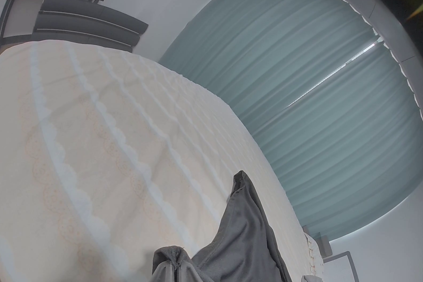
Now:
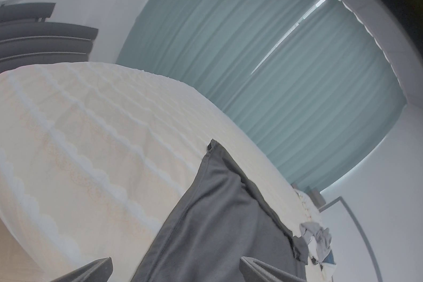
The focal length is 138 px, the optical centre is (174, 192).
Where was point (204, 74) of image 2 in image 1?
[241, 94]
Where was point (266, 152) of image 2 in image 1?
[286, 188]
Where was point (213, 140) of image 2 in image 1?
[242, 172]
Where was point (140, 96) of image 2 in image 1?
[169, 101]
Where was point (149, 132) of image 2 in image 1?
[167, 147]
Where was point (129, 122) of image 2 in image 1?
[146, 130]
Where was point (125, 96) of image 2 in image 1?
[152, 97]
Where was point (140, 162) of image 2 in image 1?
[142, 189]
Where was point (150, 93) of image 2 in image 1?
[181, 100]
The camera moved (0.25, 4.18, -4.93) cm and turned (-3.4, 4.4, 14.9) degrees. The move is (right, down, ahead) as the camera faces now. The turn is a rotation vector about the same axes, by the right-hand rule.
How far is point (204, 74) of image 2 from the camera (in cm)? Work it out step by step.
Match in image 1: (241, 94)
Lens distortion: too large to triangulate
Estimated depth ≈ 122.4 cm
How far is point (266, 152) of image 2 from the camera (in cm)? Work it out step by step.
Match in image 1: (286, 188)
Lens distortion: too large to triangulate
Estimated depth ≈ 140.7 cm
